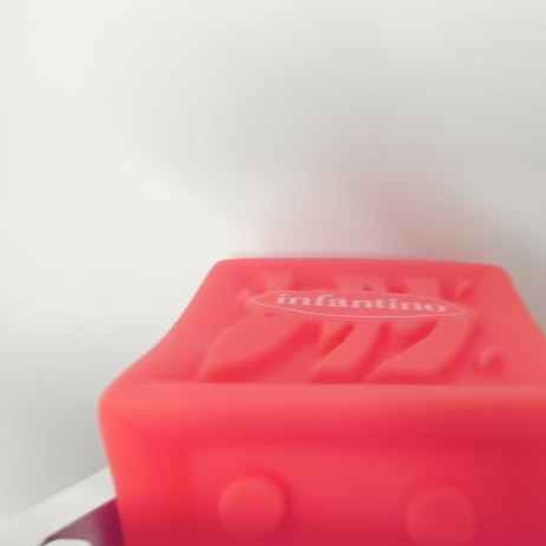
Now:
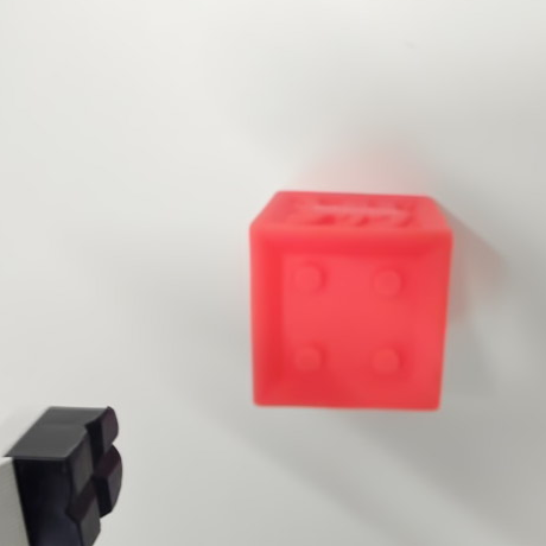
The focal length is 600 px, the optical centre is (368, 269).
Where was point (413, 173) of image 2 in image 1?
[468, 222]
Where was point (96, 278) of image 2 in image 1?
out of view
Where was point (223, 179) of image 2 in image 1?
[125, 235]
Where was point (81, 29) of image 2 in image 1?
out of view
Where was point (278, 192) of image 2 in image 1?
[220, 264]
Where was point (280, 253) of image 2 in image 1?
[188, 451]
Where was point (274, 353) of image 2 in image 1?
out of view
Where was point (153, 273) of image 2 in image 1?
[13, 394]
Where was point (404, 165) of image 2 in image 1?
[451, 207]
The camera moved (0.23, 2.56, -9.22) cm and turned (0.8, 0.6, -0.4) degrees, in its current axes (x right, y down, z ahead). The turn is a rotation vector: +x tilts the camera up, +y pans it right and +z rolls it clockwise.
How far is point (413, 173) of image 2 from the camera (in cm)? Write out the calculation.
Match in image 1: (468, 222)
Lens distortion: small
Without the rotation = (468, 222) rotated by (-0.8, -0.6, 0.4) degrees = (462, 231)
Disparity in y = 231 - 173 = 58 px
Pixels from centre = 231 - 269 = -38 px
Depth = (focal length × move down - pixels from centre × move ahead) / disparity = (600 × 2.56 - (-38) × (-9.22)) / 58 = (1536 - 350.36) / 58 = 1185.64 / 58 = 20.4 cm
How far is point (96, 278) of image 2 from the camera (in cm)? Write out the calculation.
Match in image 1: out of view, so can't triangulate
Estimated depth ≈ 21.6 cm
